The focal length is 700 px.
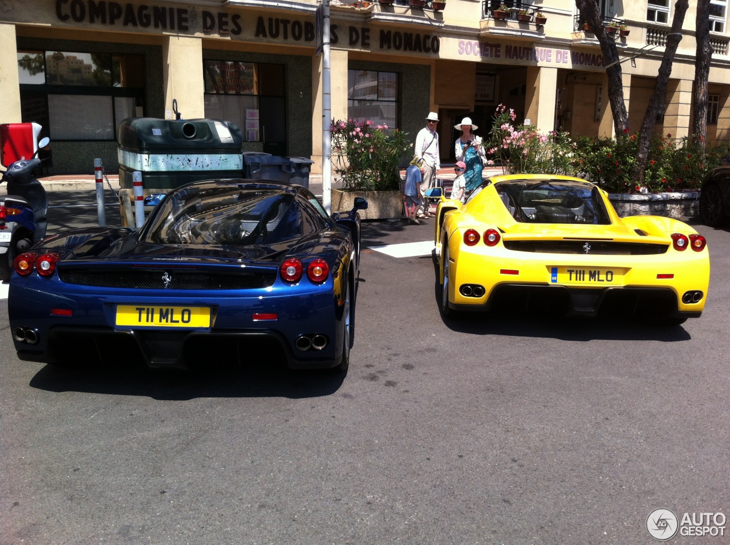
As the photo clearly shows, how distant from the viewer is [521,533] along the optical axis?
2.92 meters

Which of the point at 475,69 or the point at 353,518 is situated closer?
the point at 353,518

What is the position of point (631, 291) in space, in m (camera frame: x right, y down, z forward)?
(2.05, 0.14, 5.39)

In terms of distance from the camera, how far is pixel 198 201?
17.0ft

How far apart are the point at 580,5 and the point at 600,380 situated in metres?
12.3

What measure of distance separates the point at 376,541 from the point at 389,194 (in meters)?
9.44

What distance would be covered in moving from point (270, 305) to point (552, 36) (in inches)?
974

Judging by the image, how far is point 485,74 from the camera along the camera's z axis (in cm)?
2877

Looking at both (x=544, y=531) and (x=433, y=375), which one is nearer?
(x=544, y=531)

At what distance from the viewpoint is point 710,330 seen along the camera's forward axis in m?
6.04

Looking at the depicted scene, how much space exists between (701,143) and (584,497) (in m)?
13.8

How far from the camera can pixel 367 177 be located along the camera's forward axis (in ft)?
39.6

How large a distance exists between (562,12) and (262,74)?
1163cm

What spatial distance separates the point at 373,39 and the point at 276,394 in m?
20.1

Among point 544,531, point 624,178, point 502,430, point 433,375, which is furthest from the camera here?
point 624,178

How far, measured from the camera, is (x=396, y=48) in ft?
75.9

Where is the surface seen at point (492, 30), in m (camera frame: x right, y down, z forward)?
(4.37, -8.29, 23.97)

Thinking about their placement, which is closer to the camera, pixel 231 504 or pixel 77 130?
pixel 231 504

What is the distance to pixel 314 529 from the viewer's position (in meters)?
2.92

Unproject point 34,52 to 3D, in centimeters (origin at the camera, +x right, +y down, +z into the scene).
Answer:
(-916, -609, 1939)

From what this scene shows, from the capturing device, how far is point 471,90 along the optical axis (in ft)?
90.6

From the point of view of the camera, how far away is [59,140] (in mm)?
20094

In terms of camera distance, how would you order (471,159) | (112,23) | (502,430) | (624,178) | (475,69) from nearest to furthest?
(502,430), (471,159), (624,178), (112,23), (475,69)
